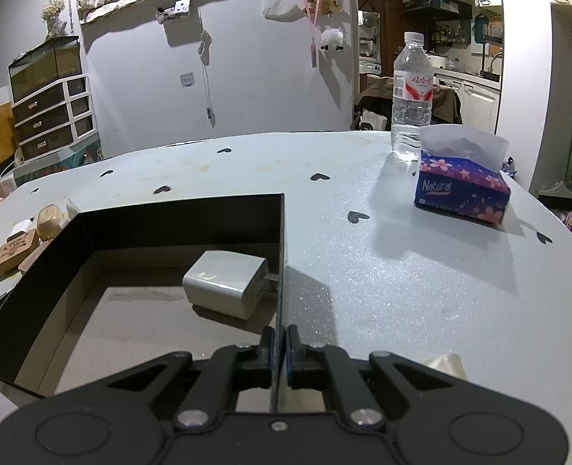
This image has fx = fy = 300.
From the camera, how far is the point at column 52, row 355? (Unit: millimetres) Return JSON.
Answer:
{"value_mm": 168}
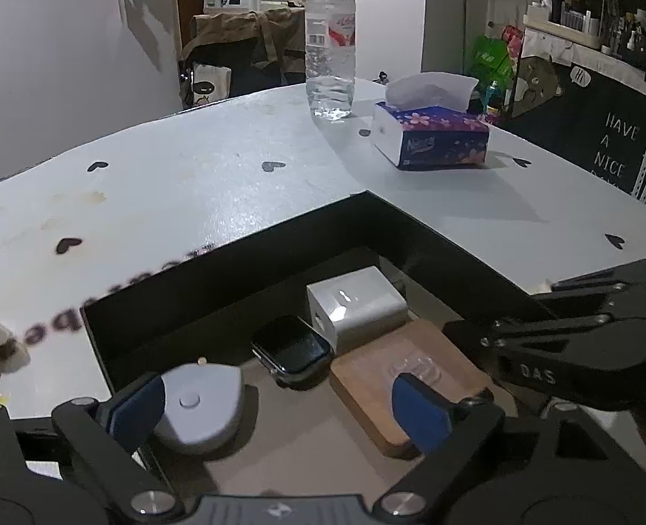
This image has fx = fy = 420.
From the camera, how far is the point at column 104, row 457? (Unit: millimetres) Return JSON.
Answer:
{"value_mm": 67}
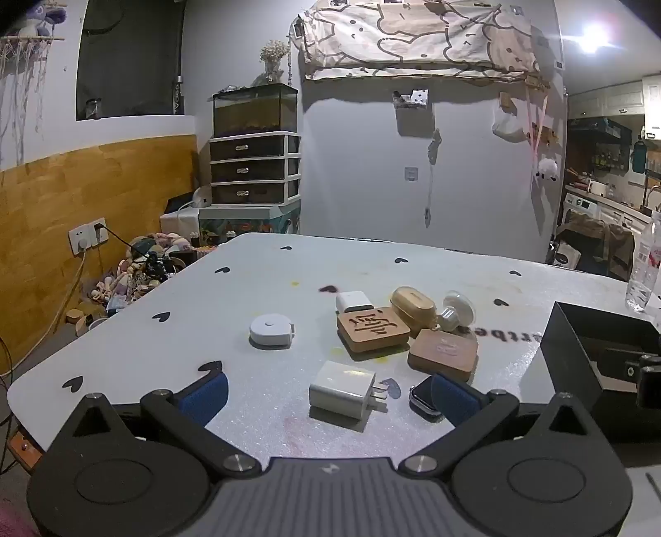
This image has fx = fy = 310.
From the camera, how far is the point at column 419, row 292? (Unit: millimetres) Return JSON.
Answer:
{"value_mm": 401}
